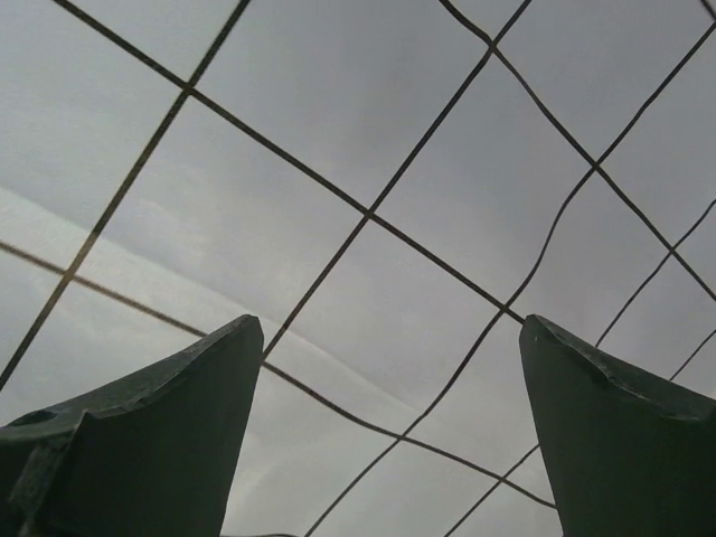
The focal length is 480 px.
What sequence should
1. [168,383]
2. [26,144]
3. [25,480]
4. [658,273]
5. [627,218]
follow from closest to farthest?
[25,480], [168,383], [26,144], [627,218], [658,273]

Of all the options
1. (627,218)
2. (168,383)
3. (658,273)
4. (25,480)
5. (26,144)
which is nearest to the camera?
(25,480)

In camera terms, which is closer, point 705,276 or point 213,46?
point 213,46

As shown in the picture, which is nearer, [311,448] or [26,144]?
[26,144]

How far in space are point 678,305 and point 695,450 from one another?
10.26 inches

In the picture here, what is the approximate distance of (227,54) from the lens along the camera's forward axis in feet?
0.56

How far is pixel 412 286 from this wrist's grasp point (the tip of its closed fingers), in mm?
76

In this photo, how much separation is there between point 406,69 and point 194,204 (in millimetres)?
96

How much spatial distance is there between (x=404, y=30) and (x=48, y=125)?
0.13 m

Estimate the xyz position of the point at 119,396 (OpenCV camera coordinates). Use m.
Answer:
(-0.041, 0.022, 0.086)

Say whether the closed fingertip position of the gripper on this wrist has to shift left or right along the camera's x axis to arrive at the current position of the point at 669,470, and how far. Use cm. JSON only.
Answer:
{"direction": "right", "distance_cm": 3.4}

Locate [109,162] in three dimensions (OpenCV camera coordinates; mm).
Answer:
(-86, -37, 175)

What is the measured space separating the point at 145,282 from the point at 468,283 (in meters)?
0.14

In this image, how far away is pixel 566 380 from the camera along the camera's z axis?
0.349 feet

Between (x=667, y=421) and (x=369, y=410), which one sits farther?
(x=369, y=410)

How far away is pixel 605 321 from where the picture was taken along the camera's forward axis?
0.26 metres

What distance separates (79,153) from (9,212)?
31 mm

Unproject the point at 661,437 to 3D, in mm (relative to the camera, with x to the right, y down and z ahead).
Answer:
(45, 25, 67)

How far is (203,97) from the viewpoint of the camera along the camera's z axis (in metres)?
0.17

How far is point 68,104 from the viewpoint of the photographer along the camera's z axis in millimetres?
165

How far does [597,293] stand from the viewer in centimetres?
25.4

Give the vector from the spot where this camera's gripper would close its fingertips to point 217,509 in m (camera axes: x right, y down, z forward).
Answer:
(-0.043, 0.039, -0.036)

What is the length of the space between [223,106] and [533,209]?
14.3 centimetres

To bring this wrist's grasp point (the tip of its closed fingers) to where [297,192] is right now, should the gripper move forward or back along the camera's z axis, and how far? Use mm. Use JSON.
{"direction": "forward", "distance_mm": 46}

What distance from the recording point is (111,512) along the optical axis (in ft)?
0.23

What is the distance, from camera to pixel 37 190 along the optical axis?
0.17 meters

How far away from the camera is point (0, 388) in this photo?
19.4cm
